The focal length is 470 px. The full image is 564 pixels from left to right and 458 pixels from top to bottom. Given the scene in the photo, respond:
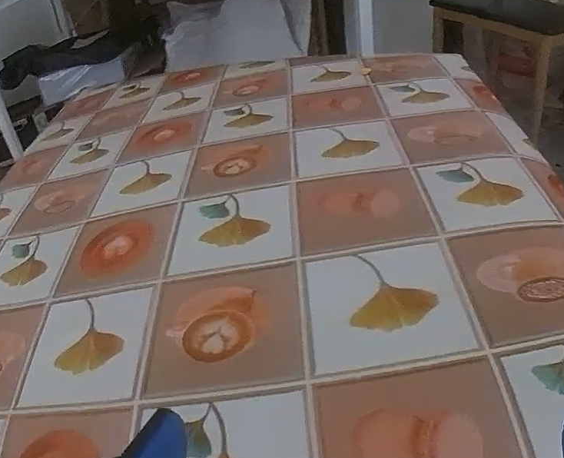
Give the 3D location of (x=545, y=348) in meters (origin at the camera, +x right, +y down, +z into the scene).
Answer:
(0.138, 0.062, 0.215)

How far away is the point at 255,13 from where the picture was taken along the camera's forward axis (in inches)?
59.37

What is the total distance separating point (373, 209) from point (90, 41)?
134.1 centimetres

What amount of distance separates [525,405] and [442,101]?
14.43 inches

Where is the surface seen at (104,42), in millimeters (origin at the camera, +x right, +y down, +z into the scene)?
(-549, -557, 1268)

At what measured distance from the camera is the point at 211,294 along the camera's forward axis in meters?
0.300

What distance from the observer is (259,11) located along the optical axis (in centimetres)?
150.9

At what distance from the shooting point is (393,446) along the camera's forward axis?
0.636 feet

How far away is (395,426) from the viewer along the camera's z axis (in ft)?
0.662

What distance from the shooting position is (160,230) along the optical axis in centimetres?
37.2

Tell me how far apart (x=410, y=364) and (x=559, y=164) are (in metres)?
1.190

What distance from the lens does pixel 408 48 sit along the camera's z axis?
5.806ft

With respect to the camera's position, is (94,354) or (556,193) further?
(556,193)

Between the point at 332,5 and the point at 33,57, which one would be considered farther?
the point at 332,5

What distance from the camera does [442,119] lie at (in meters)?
0.441

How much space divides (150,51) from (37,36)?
0.819 meters

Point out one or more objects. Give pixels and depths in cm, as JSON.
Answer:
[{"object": "tablecloth", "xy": [250, 285], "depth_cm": 30.0}]

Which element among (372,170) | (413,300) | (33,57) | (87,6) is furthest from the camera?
(87,6)
